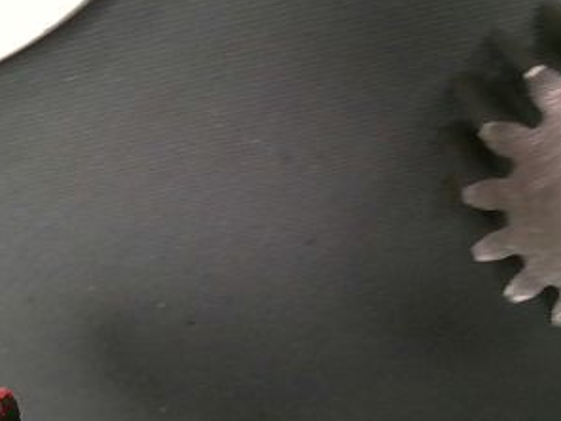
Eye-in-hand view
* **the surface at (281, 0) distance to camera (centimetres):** 10.9
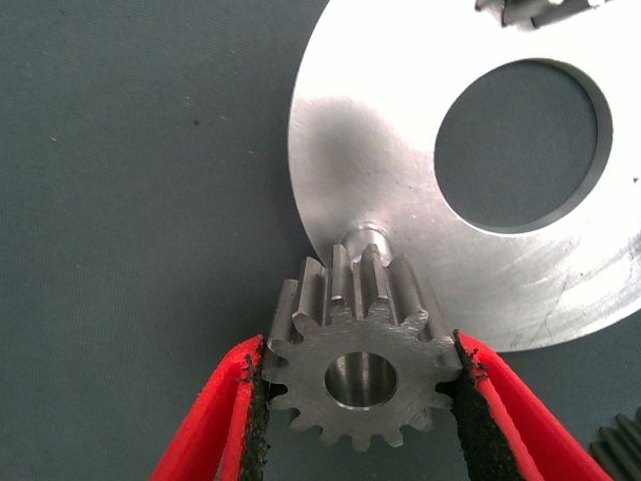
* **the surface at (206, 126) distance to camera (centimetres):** 12.8
